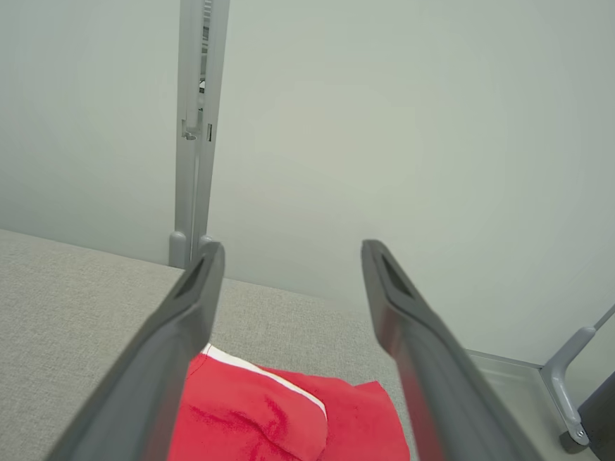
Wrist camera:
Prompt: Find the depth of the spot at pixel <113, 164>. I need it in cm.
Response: 70cm

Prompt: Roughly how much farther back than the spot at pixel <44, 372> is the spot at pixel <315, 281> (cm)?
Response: 52cm

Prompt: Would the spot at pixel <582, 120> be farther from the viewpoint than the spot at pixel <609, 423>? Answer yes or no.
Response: No

